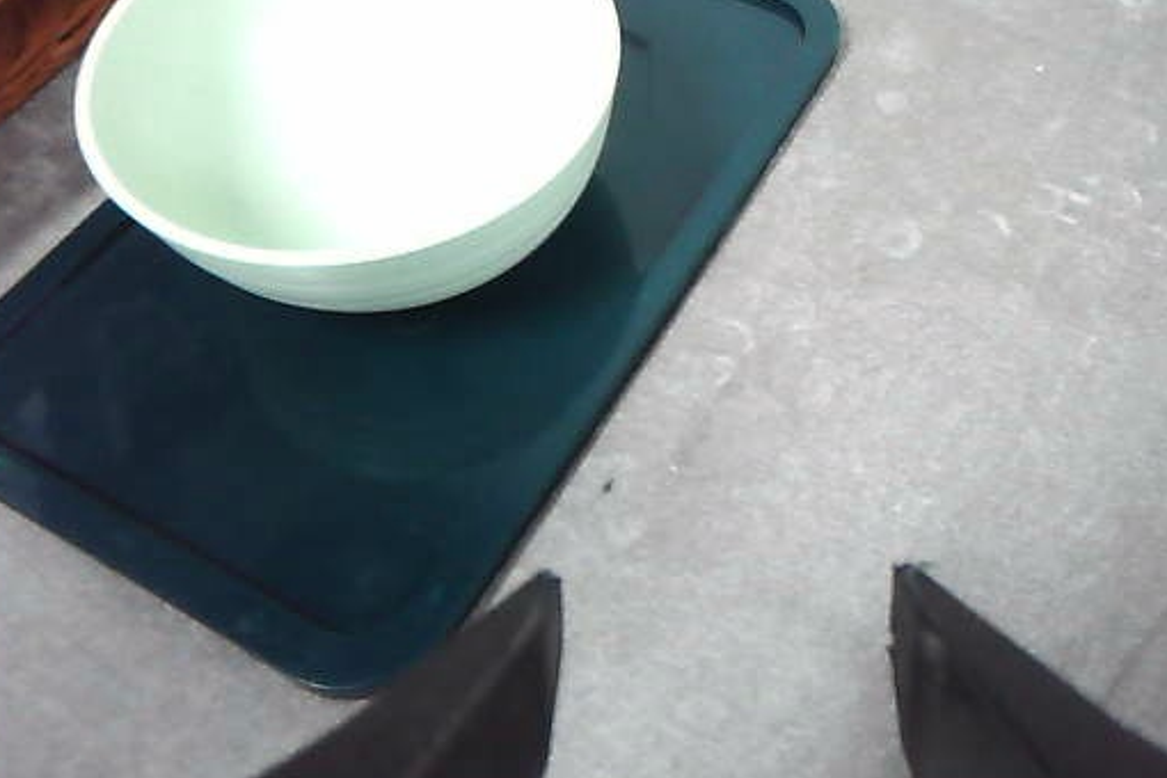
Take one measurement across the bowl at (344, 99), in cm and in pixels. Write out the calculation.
Real size ~ 12.3 cm
Edges: (76, 97), (612, 97)
Size in the image = 612 - 76 = 536 px
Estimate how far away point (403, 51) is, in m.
0.307
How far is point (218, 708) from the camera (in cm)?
24.0
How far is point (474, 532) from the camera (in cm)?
25.7
